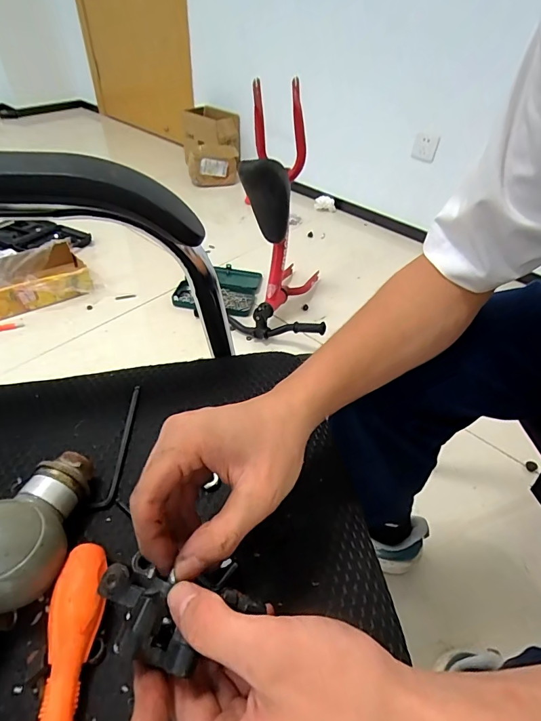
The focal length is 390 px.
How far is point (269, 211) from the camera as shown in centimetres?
95.0

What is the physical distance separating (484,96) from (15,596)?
71.02 inches

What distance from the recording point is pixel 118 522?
0.31 m

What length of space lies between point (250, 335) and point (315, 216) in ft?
2.59

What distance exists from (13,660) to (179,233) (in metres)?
0.31

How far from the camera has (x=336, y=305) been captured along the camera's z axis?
1.27 meters

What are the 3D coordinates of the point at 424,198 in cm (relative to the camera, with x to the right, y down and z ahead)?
(60.3, -63.2, 153.9)

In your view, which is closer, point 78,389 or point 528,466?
point 78,389

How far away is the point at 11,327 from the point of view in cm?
112.5

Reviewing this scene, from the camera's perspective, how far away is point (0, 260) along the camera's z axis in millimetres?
1172

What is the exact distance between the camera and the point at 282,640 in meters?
0.15

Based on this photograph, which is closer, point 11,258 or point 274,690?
point 274,690

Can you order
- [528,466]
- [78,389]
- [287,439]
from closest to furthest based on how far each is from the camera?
[287,439]
[78,389]
[528,466]

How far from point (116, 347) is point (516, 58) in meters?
1.65

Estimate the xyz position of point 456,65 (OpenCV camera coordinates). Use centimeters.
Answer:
(61.5, -97.6, 130.2)

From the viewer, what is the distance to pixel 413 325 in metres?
0.32

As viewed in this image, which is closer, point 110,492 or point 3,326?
point 110,492

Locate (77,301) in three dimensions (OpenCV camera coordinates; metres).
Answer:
(-0.586, -0.180, 1.196)

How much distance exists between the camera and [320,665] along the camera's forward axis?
148mm

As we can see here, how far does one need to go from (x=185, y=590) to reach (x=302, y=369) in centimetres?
16.1

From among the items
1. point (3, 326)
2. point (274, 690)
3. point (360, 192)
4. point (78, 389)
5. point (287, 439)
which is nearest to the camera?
point (274, 690)

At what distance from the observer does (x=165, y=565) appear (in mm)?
206

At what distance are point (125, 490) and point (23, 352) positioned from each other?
1.01m
